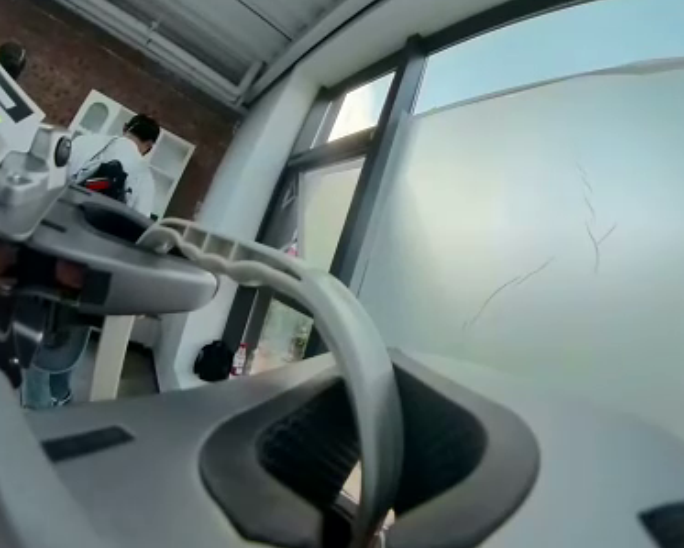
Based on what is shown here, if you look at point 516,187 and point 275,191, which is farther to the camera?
point 275,191

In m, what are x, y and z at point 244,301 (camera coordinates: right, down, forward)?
(-0.613, 0.182, 1.761)

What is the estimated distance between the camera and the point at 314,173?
1.70 meters

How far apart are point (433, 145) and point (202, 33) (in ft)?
7.91

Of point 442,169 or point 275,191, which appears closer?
point 442,169

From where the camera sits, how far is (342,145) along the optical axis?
1370 millimetres

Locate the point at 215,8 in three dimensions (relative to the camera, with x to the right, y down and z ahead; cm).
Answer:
(-109.1, -197.6, 148.1)

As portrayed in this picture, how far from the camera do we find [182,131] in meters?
2.20

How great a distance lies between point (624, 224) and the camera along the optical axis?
0.45m

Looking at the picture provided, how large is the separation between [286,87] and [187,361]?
1.93 meters

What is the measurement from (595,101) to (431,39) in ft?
3.33

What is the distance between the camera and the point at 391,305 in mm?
968

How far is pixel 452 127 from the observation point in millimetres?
933

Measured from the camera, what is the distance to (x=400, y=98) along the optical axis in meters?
1.10

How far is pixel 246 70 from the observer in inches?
87.65

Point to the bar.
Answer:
(369, 398)

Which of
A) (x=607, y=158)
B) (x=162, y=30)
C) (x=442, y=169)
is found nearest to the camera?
(x=607, y=158)

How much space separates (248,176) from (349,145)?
2.439ft
